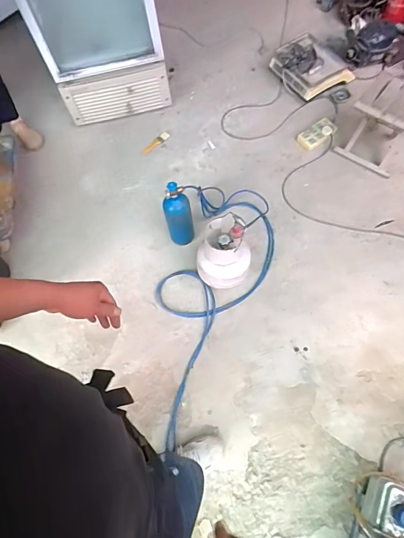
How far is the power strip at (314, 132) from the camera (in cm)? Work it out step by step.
Edge pixels: (300, 146), (332, 122)
Physical span ≈ 19.0 cm
Span in the image = √((332 - 300)² + (146 - 122)²) = 40 px
Focal length ≈ 370 px
Depth = focal length × physical span / span in the image = 370 × 19.0 / 40 = 175.8 cm
